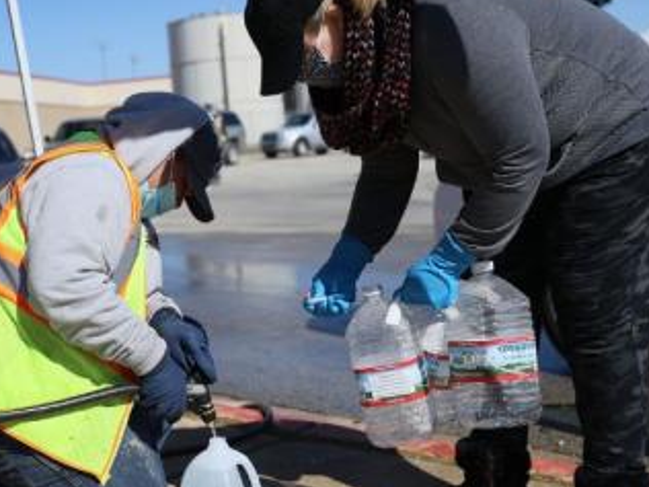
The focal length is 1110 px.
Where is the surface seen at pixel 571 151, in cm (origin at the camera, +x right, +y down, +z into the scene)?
(61, -23, 284)

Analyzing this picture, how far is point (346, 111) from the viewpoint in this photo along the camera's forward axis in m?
2.66

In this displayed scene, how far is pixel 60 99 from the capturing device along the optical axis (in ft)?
218

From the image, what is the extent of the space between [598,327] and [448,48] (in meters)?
0.87

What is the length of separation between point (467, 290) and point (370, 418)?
0.44 meters

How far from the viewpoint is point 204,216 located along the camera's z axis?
10.6 feet

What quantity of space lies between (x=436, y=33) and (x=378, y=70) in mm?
154

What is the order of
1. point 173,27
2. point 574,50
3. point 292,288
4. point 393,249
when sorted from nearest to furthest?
1. point 574,50
2. point 292,288
3. point 393,249
4. point 173,27

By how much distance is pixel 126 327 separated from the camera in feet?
9.18

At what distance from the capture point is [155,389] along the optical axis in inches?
115

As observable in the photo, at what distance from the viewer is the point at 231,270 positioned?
31.1 feet

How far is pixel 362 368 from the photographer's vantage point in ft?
10.00

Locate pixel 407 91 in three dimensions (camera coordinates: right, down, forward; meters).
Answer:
(0.19, -0.35, 2.59)

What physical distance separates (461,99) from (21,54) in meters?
2.68

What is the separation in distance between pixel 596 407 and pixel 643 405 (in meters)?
0.13

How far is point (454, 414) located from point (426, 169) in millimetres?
20587

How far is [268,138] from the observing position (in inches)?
1512

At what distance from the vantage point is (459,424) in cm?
316

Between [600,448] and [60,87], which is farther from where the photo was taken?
[60,87]

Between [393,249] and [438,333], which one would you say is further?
[393,249]

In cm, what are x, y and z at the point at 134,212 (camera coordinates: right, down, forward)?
(-49, -8, 287)

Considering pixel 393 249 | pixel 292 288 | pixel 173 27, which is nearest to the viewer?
pixel 292 288
